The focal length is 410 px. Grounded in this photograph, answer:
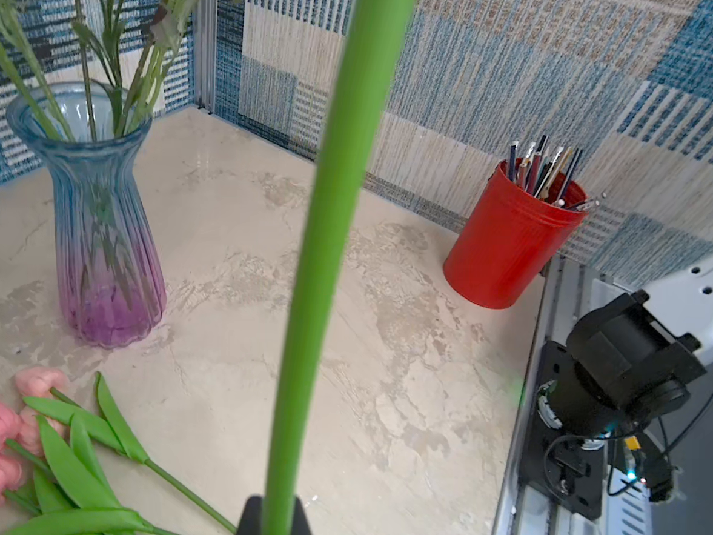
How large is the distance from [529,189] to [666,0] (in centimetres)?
23.9

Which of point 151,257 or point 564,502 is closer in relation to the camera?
point 151,257

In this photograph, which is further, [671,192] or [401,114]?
[401,114]

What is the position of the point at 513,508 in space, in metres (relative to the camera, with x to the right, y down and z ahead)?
(0.142, 0.212, 0.407)

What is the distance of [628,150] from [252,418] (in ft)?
1.95

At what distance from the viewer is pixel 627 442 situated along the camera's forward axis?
49.8 cm

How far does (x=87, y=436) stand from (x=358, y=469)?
0.24 meters

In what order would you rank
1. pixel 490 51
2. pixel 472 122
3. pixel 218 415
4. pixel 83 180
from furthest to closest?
pixel 472 122
pixel 490 51
pixel 218 415
pixel 83 180

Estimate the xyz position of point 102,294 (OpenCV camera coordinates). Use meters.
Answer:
(-0.239, 0.023, 0.343)

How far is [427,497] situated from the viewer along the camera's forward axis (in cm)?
38.3

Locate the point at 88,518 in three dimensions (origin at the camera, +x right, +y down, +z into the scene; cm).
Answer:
(-19.1, 16.9, 25.3)

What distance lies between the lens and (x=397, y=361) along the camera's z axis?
48.6 centimetres

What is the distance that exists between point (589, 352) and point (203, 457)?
360 millimetres

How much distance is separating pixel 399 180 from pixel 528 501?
52.2 cm

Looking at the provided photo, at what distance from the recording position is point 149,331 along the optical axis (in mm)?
400

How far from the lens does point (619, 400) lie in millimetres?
395

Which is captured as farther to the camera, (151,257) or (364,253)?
(364,253)

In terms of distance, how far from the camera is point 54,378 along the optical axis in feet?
1.03

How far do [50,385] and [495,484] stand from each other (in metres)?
0.42

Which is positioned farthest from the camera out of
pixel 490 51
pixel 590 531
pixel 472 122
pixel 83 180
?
pixel 472 122

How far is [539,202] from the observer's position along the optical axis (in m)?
0.50

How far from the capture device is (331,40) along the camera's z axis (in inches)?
28.15

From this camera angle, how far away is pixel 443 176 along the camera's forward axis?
74.9cm
